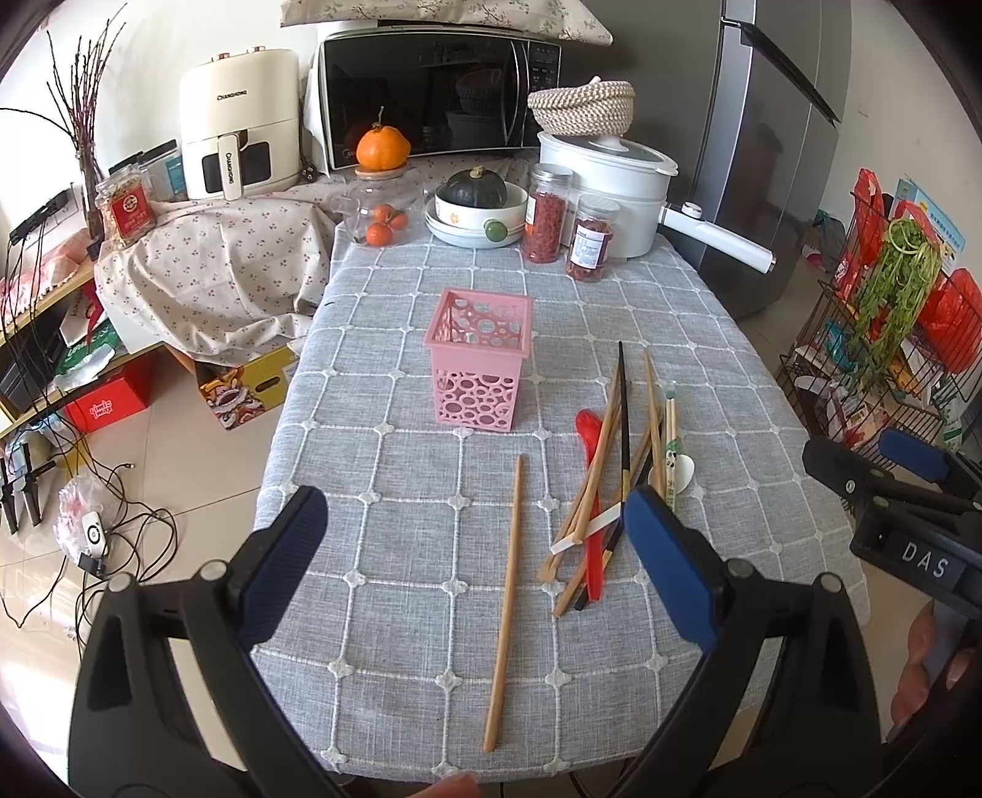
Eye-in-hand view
Input: Tell me the width of the pink basket at (479, 333) in the real world.
A) 97 millimetres B) 67 millimetres
Output: B) 67 millimetres
Input: Longest side of the pink basket at (479, 333) — how long?
A) 224 millimetres B) 432 millimetres C) 117 millimetres
Output: C) 117 millimetres
Input: From the red spoon at (588, 422), how far is the pink basket at (479, 333)?
A) 212 millimetres B) 130 millimetres C) 80 millimetres
Output: B) 130 millimetres
Input: The dark squash at (475, 186) and the long wooden chopstick at (506, 627): distance?
A) 552 millimetres B) 357 millimetres C) 231 millimetres
Output: A) 552 millimetres
Input: Estimate the camera's range to the red spoon at (588, 422).
A) 339 millimetres B) 194 millimetres C) 64 millimetres D) 111 millimetres
Output: A) 339 millimetres
